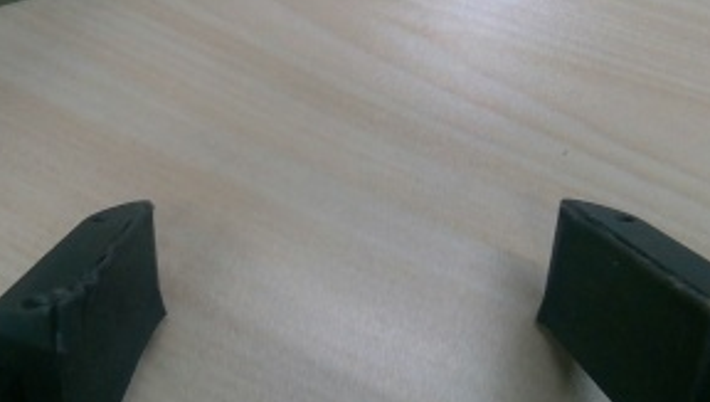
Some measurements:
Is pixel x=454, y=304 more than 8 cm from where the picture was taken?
yes
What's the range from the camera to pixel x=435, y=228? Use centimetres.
11.8 cm
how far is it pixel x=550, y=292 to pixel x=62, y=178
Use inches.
4.1 in
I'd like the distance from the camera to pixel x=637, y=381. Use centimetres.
7.5 cm
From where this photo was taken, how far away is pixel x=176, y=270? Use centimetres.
10.8 cm
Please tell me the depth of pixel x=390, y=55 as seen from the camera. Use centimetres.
14.0 cm
